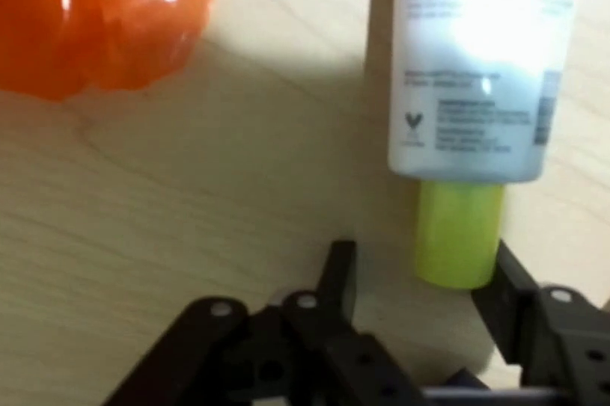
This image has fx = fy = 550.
(1) If the orange plastic bag at (40, 21) were picked up and set down at the yellow-green cap at (459, 206), which way would it have moved across the image: left or right?
Solution: right
(2) Does the orange plastic bag at (40, 21) need to move down or up in the image so that it reaches the yellow-green cap at (459, 206)?
Solution: down
(3) Looking at the gripper camera image, is the yellow-green cap at (459, 206) narrower than 43 millimetres?
Solution: yes
